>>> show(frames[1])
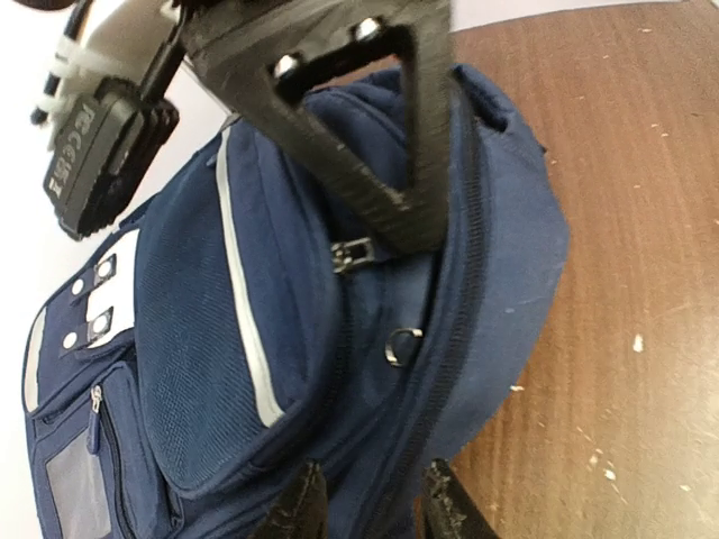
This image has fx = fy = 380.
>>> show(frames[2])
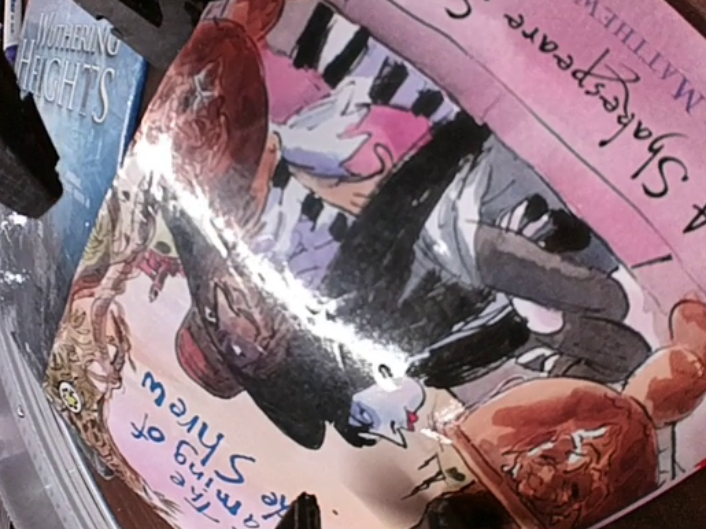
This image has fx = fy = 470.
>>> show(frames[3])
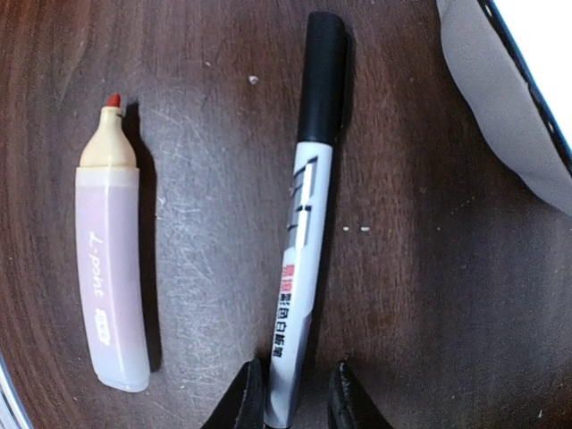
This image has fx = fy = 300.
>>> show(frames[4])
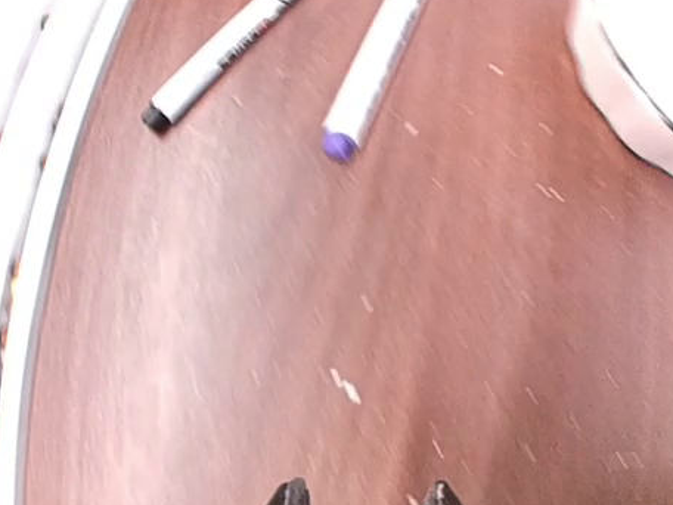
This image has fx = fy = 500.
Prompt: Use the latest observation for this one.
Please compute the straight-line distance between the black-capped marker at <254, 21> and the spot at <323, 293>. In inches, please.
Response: Going straight from the black-capped marker at <254, 21> to the spot at <323, 293> covers 4.5 inches.

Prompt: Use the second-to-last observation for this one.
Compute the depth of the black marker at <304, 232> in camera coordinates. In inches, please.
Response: The estimated depth of the black marker at <304, 232> from the camera is 3.2 inches.

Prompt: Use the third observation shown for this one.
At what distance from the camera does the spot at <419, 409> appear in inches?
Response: From where the picture was taken, the spot at <419, 409> is about 3.7 inches away.

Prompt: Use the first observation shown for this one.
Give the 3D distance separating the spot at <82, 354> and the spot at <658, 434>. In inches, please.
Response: The straight-line distance between the spot at <82, 354> and the spot at <658, 434> is 13.6 inches.

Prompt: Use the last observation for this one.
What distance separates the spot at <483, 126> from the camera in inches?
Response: Seen from the camera, the spot at <483, 126> lies at a depth of 7.5 inches.

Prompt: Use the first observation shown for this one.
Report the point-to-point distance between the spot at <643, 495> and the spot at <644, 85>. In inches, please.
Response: Measured point to point, the spot at <643, 495> and the spot at <644, 85> are 11.2 inches apart.

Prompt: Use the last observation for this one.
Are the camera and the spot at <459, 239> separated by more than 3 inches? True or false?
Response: true

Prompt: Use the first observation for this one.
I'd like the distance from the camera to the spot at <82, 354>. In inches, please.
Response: Measured from the camera, the spot at <82, 354> is 8.2 inches away.

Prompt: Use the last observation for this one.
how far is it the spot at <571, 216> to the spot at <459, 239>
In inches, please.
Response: distance from the spot at <571, 216> to the spot at <459, 239> is roughly 1.9 inches

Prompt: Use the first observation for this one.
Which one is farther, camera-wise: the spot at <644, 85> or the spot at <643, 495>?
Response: Of the two, the spot at <644, 85> and the spot at <643, 495>, the farther is the spot at <644, 85>.

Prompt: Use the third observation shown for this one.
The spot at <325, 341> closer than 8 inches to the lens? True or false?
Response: true

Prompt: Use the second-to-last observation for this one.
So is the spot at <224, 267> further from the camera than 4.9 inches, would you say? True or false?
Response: false

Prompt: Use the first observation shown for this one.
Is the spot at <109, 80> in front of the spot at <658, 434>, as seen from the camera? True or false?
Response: true

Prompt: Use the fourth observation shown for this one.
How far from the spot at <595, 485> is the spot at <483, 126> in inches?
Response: The spot at <483, 126> and the spot at <595, 485> sit about 6.0 inches from each other.

